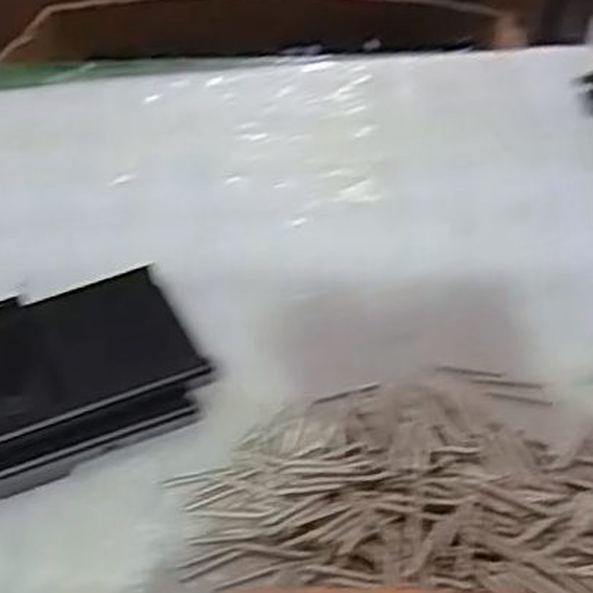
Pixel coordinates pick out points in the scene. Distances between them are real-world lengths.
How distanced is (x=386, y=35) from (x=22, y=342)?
76.2cm

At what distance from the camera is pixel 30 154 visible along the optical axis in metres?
0.52

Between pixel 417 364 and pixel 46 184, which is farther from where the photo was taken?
pixel 46 184

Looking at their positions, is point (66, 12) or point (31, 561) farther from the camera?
point (66, 12)

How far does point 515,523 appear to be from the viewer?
14.47 inches

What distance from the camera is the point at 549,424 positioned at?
0.41m

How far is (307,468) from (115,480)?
0.09 m

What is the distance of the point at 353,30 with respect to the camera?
1057 mm

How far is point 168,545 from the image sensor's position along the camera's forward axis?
1.264 ft

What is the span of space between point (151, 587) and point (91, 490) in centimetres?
5.8

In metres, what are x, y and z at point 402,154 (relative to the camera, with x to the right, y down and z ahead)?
(0.062, -0.082, 0.540)

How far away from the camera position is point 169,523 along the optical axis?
15.46 inches

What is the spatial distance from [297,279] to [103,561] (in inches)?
7.14

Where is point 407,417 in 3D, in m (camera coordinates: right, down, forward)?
(0.050, 0.056, 0.408)

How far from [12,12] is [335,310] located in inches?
48.08

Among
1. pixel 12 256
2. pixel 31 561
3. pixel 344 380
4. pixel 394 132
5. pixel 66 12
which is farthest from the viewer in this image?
pixel 66 12

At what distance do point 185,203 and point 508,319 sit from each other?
18.6 cm

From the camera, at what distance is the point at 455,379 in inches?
17.25

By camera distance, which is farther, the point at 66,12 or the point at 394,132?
the point at 66,12

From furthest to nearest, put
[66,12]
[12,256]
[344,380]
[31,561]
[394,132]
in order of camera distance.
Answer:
1. [66,12]
2. [394,132]
3. [12,256]
4. [344,380]
5. [31,561]

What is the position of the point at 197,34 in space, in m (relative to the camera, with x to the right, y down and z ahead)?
(-0.116, -0.302, 1.049)

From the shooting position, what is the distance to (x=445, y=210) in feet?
1.69

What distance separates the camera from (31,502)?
1.299 ft
